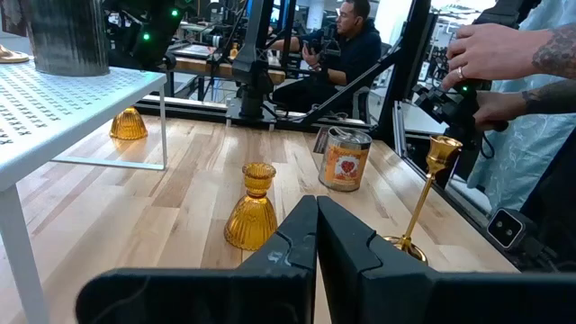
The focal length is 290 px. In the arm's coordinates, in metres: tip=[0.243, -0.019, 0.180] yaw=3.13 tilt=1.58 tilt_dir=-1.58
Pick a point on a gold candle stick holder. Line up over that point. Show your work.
Gold candle stick holder: pixel (445, 145)
Spot straight below the gripper: below the picture
Error right in the picture ≈ 0.151 m
Error up in the picture ≈ 0.194 m
Picture right, in the arm's axes = (cos(yaw), sin(yaw)) = (cos(3.13), sin(3.13)) = (-1.000, 0.012)
Picture up, in the arm's axes = (-sin(yaw), cos(yaw)) = (-0.012, -1.000)
Move = error right × picture right + error up × picture up = 0.151 × (-1.000, 0.012) + 0.194 × (-0.012, -1.000) = (-0.153, -0.192) m
Goal = tip + move = (0.243, -0.019) + (-0.153, -0.192) = (0.090, -0.211) m
Distance to move = √((-0.153)² + (-0.192)²) = 0.246 m
Already lined up (within 0.02 m)? 0.246 ≥ 0.02, so no
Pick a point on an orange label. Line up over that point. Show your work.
Orange label: pixel (346, 160)
Spot straight below the gripper: below the picture
Error right in the picture ≈ 0.095 m
Error up in the picture ≈ 0.366 m
Picture right, in the arm's axes = (cos(yaw), sin(yaw)) = (cos(3.13), sin(3.13)) = (-1.000, 0.012)
Picture up, in the arm's axes = (-sin(yaw), cos(yaw)) = (-0.012, -1.000)
Move = error right × picture right + error up × picture up = 0.095 × (-1.000, 0.012) + 0.366 × (-0.012, -1.000) = (-0.099, -0.365) m
Goal = tip + move = (0.243, -0.019) + (-0.099, -0.365) = (0.144, -0.384) m
Distance to move = √((-0.099)² + (-0.365)²) = 0.378 m
Already lined up (within 0.02 m)? 0.378 ≥ 0.02, so no
